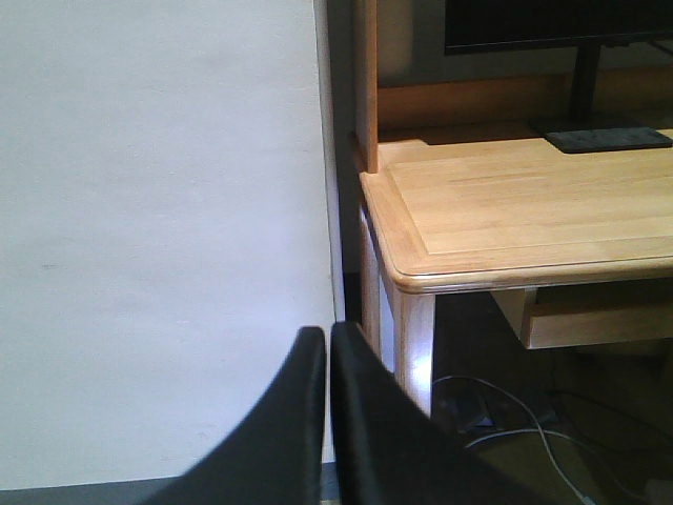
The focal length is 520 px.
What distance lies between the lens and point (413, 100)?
97.1cm

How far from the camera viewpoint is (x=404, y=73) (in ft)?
3.205

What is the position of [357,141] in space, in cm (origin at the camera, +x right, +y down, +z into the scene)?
(5.2, -14.5, 85.1)

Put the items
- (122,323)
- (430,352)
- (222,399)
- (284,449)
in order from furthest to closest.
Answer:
(222,399)
(122,323)
(430,352)
(284,449)

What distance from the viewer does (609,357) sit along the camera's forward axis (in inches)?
57.30

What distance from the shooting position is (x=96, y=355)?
3.016 ft

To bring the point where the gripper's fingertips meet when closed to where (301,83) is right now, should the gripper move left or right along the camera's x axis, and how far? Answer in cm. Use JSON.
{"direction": "left", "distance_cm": 3.3}

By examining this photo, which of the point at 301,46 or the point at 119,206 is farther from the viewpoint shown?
the point at 119,206

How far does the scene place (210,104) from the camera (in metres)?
0.730

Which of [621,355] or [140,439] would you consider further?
[621,355]

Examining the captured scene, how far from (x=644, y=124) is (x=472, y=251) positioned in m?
0.554

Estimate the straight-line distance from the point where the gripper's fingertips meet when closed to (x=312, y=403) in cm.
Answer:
3.6

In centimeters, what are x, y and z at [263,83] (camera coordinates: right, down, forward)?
(-8.4, -20.2, 72.0)

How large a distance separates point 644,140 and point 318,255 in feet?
1.776

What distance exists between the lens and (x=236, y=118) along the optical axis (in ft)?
2.430

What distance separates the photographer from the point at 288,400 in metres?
0.085

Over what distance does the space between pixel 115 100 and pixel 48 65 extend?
0.090 metres

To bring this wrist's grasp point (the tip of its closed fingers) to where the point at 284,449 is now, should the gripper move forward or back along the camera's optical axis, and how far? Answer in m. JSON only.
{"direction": "back", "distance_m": 0.050}

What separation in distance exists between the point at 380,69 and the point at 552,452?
93.6 centimetres

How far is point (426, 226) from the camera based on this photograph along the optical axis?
0.628 m

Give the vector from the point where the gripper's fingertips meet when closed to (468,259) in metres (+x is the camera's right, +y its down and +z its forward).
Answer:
(0.152, 0.000, 0.436)

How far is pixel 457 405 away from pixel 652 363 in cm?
56.2

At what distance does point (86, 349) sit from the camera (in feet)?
2.995

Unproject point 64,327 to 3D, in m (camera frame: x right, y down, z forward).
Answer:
(-0.440, 0.164, 0.892)

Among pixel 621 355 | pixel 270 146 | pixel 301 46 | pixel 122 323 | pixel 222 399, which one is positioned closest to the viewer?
pixel 301 46

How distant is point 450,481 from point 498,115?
1.006 metres

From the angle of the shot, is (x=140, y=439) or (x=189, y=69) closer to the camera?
(x=189, y=69)
